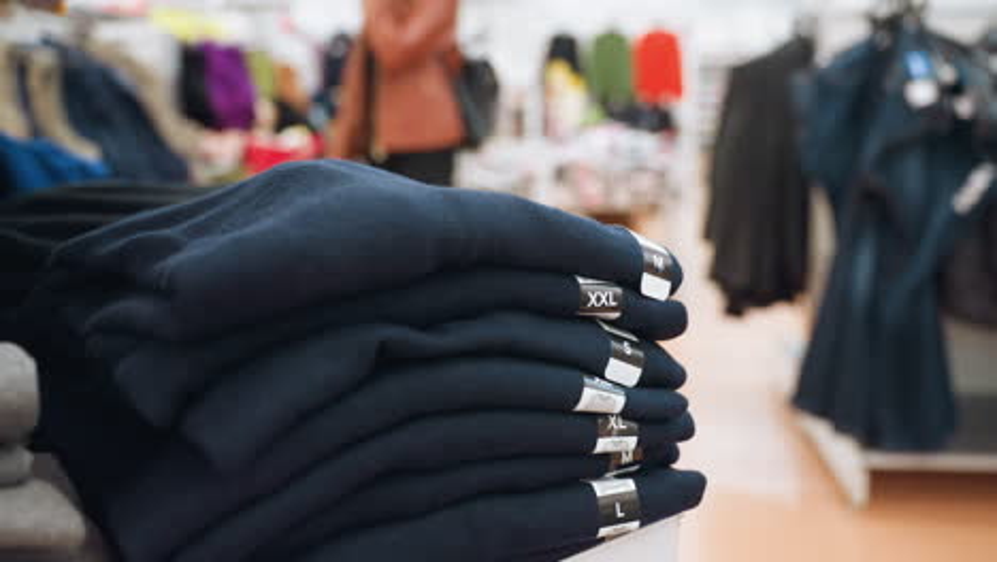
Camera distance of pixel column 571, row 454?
about 2.07 m
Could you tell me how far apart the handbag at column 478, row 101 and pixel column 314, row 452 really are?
about 2.48 m
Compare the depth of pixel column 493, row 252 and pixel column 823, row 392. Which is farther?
pixel column 823, row 392
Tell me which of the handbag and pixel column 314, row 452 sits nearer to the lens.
pixel column 314, row 452
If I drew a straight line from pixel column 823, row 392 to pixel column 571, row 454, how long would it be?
about 1.96 m
